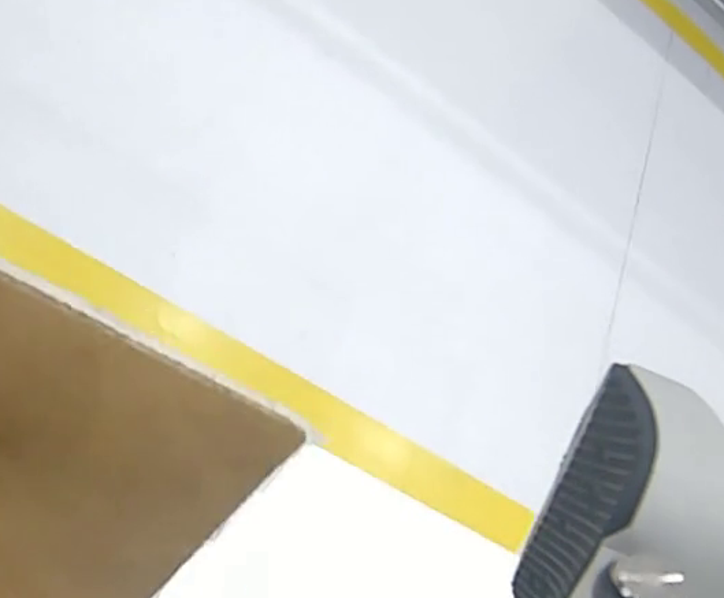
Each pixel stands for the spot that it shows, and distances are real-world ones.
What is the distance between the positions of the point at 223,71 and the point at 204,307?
441 mm

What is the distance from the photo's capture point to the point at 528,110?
1.569 m

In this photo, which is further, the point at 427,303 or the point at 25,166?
the point at 427,303

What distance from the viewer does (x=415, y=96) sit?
1.391 metres

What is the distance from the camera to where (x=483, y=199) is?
4.638 feet

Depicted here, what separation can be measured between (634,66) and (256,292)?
4.364ft

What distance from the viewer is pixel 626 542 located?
7.5cm

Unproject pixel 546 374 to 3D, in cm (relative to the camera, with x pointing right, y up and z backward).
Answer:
(37.0, -17.3, -137.0)

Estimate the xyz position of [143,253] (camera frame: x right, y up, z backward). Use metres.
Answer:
(-0.340, 0.056, -0.990)

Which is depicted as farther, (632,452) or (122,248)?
(122,248)

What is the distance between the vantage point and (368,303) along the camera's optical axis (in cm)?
118.5

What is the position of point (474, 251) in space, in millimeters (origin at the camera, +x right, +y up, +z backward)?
(218, 75, -1357)

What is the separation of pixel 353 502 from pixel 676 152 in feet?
5.723

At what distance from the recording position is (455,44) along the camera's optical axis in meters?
1.499

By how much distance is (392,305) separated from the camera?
1209 millimetres

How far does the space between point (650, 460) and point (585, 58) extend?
1.844 metres

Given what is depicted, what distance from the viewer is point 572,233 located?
1.531 metres

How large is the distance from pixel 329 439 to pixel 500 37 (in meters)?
1.053

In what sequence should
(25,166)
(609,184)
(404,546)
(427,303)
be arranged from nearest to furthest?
(404,546) < (25,166) < (427,303) < (609,184)

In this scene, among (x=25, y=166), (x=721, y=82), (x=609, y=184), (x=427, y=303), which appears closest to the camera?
(x=25, y=166)

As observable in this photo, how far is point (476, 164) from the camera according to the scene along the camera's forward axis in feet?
4.697

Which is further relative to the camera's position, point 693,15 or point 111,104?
point 693,15

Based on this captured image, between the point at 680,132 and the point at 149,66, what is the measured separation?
1.450 metres
